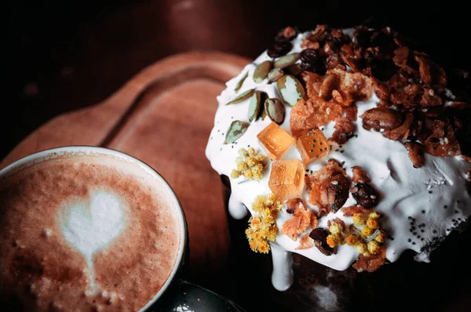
Tell me how wide the green pumpkin seed at (290, 89) is. Roughly is fine. Don't use digits.
One centimetre
how long is the thing, the icing drip at (281, 268)
Roughly is fine. Don't use digits.
Two centimetres
How far is the milk foam heart at (93, 224) to the orange candied fruit at (275, 140)? Roughly is fine. Don't use digits.
Eight centimetres
